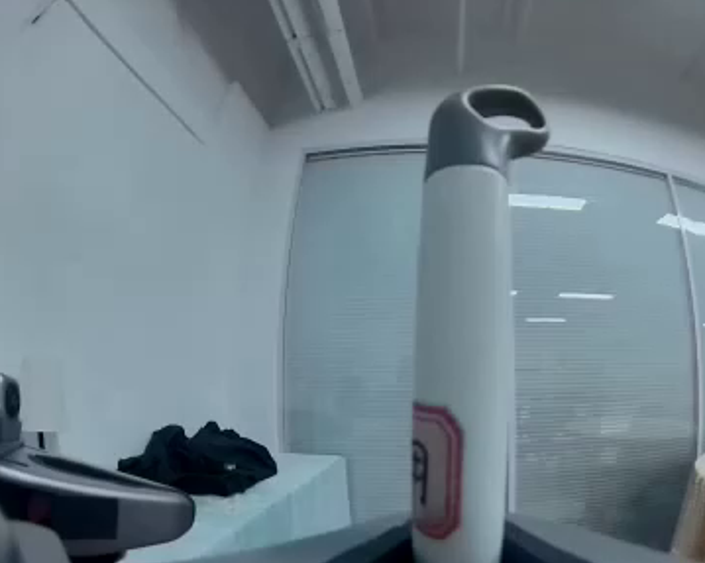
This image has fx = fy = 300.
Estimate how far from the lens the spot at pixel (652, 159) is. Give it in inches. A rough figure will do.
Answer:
49
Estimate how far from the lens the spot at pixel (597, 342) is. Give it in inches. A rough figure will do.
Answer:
41
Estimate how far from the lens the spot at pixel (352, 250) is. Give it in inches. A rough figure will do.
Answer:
62
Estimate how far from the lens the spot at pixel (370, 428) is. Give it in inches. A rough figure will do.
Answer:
49
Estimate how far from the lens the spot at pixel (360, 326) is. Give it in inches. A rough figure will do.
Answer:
56
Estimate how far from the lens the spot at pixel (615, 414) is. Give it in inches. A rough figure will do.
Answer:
35
